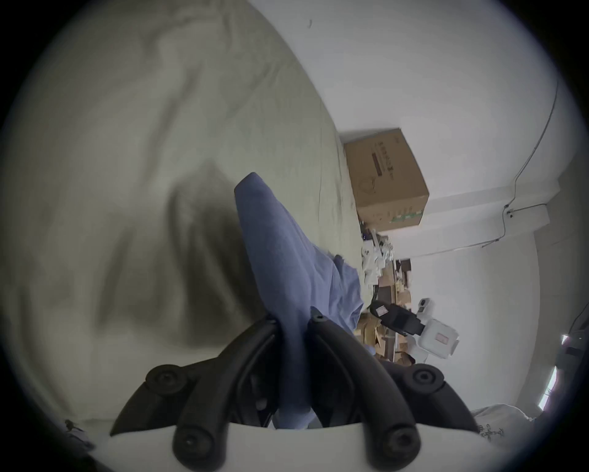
State how much farther from the camera the spot at 365,155 is than the shirt located at 273,242. In centimetres, please. Answer: 101.6 centimeters.
Compute the depth of the spot at 225,128 in camera coordinates. In centimetres, please. Answer: 15.6 centimeters.
Tell me: the spot at 237,295 or the spot at 418,124, which is nearer the camera? Answer: The spot at 237,295.
Find the distance between the spot at 402,292 and the camera. In centimetres, please. Answer: 246.6 centimeters.
What distance separates the spot at 418,124 from the shirt located at 273,242 in centimetres? Answer: 153.9 centimeters.
